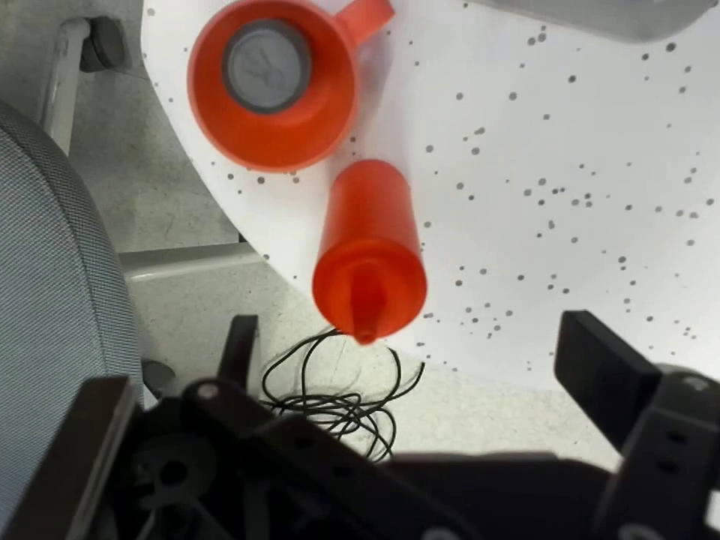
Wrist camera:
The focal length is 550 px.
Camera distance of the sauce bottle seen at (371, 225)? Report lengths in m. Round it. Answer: The depth is 0.18 metres.
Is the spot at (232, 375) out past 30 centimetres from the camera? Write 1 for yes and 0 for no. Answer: 0
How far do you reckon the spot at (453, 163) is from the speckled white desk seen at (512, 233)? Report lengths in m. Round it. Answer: Around 0.04 metres, point to point.
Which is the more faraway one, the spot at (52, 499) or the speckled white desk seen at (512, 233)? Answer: The speckled white desk seen at (512, 233).
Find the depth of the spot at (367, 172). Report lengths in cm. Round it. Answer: Close to 22 centimetres.
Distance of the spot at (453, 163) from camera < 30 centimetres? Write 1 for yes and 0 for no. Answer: 1
